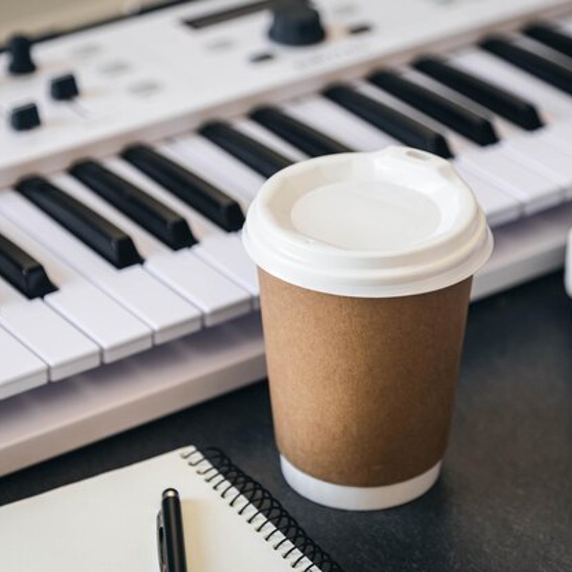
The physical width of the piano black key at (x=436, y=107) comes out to 1.0 cm.
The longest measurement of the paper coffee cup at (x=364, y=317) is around 12.6 cm.
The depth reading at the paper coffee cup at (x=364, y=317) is 70.4 cm.
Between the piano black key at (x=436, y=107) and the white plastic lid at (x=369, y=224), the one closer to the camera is the white plastic lid.
